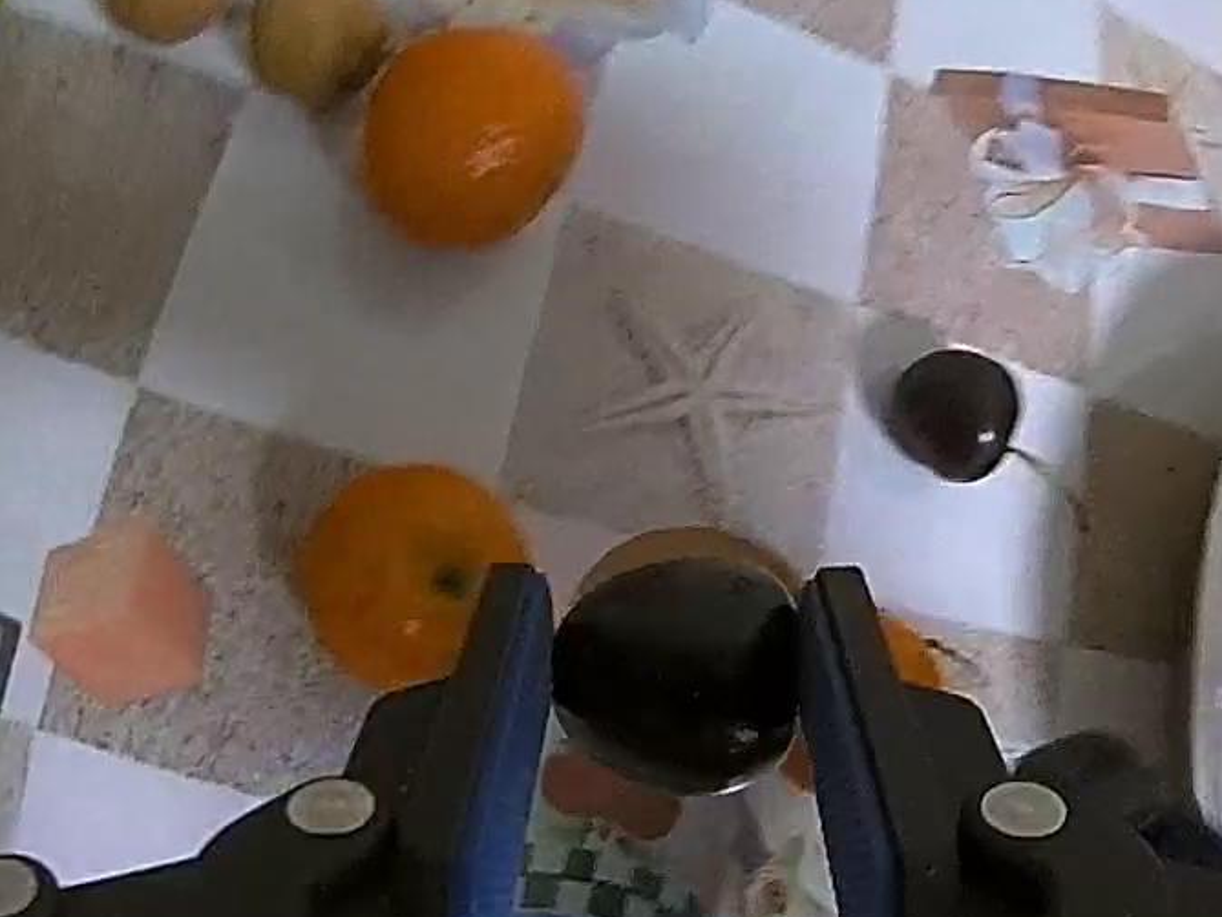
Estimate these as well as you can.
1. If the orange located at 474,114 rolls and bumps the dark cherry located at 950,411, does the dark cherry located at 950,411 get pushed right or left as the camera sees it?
right
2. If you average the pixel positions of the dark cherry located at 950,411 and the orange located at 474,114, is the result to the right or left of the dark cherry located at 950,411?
left
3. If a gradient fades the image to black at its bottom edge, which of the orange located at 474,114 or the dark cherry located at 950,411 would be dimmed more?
the dark cherry
